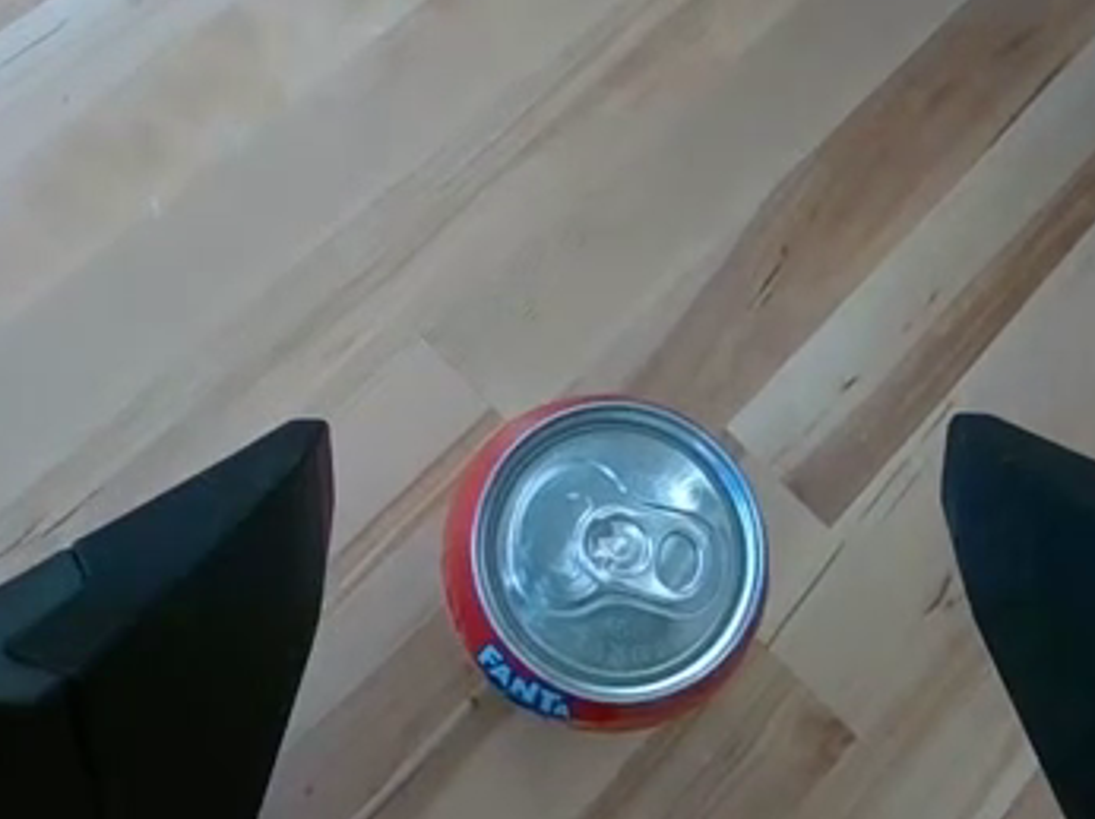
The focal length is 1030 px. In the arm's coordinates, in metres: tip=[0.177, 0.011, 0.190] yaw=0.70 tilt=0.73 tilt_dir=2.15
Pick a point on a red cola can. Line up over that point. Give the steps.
Red cola can: at (609, 526)
Going straight down, the gripper lands at: (557, 567)
Gap right in the picture ≈ 0.009 m
Gap up in the picture ≈ 0.006 m
Picture right, in the arm's axes = (cos(yaw), sin(yaw)) = (cos(0.70), sin(0.70)) = (0.765, 0.644)
Picture up, in the arm's axes = (-sin(yaw), cos(yaw)) = (-0.644, 0.765)
Move = gap right · picture right + gap up · picture up = 0.009 · (0.765, 0.644) + 0.006 · (-0.644, 0.765) = (0.003, 0.010) m
New position = tip + move = (0.177, 0.011) + (0.003, 0.010) = (0.180, 0.021) m
Distance to move = √(0.003² + 0.010²) = 0.010 m
Lined up to begin with (within 0.02 m)? 0.010 < 0.02, so yes
